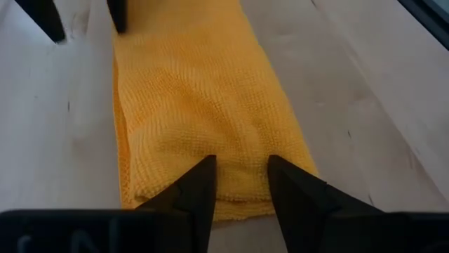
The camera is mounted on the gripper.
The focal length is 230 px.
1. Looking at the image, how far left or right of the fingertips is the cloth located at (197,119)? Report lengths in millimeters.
left 25 mm
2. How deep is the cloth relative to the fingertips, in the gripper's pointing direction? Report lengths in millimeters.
15 mm
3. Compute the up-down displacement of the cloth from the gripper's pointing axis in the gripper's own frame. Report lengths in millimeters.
up 19 mm
